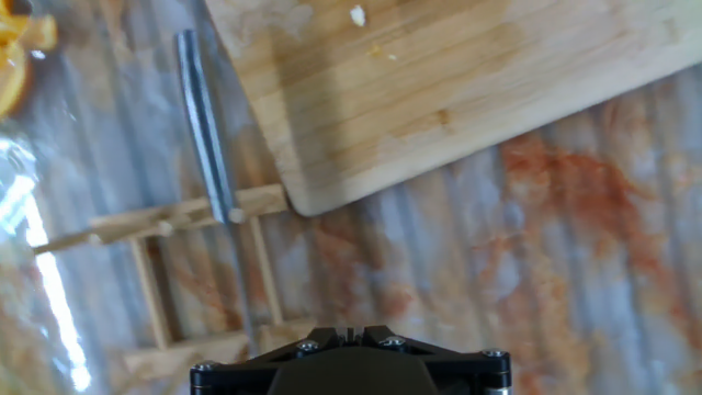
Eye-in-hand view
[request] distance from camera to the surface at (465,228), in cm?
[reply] 39.5cm
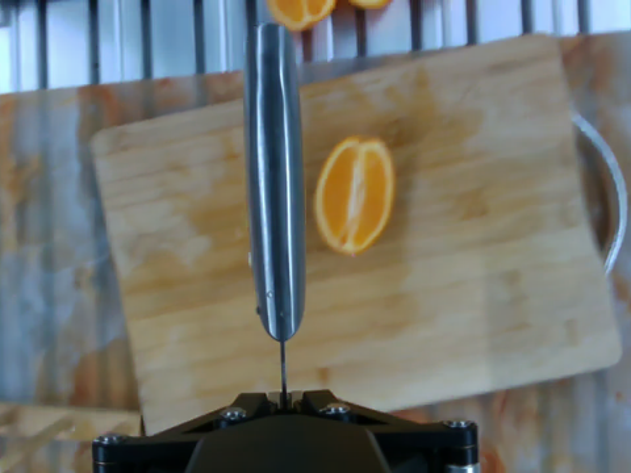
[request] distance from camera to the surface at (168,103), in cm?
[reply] 44.1cm
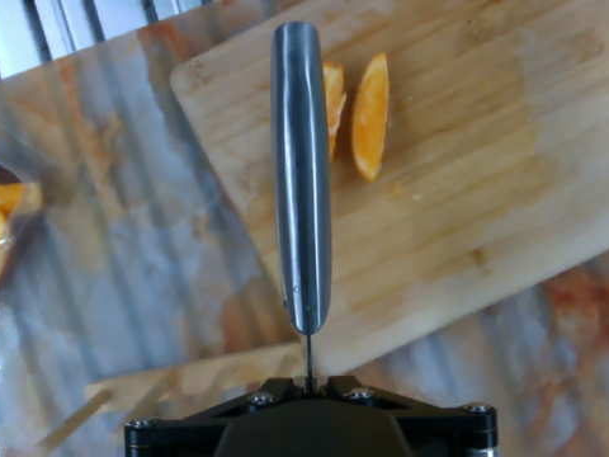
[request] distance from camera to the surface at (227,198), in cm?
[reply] 40.6cm
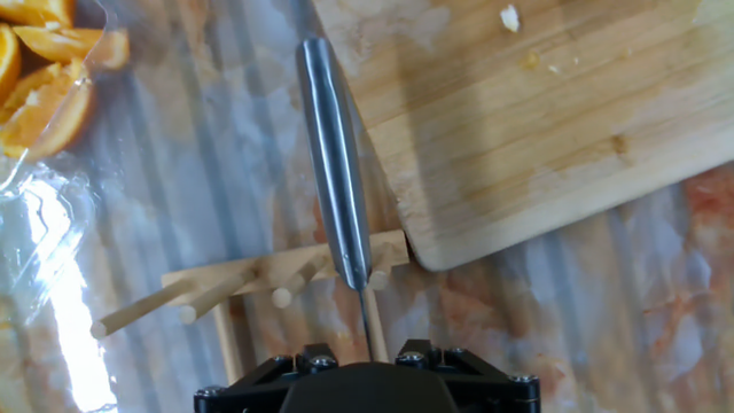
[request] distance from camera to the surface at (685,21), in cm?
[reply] 29.3cm
